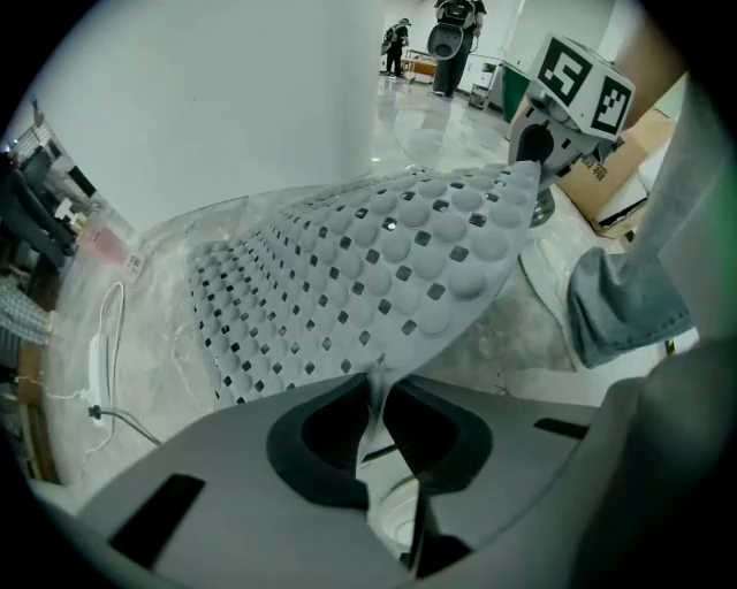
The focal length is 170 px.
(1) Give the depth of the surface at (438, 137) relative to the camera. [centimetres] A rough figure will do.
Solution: 49
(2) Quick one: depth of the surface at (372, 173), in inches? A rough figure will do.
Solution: 14
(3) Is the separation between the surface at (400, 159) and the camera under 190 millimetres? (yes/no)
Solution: no
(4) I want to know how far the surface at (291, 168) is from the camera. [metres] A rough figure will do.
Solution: 0.28
